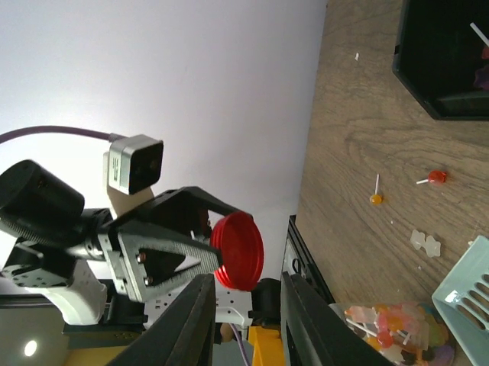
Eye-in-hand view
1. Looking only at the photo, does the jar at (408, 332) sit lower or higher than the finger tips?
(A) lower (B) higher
(A)
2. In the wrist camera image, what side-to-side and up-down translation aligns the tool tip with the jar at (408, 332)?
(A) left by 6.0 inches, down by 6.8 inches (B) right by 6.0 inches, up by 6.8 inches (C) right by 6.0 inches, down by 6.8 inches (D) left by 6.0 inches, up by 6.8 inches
(C)
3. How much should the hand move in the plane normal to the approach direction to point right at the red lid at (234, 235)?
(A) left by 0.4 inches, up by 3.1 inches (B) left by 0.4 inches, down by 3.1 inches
(B)
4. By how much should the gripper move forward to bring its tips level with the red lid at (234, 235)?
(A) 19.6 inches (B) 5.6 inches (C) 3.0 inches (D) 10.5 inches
(B)
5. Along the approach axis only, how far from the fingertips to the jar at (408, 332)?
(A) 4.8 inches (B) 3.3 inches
(A)
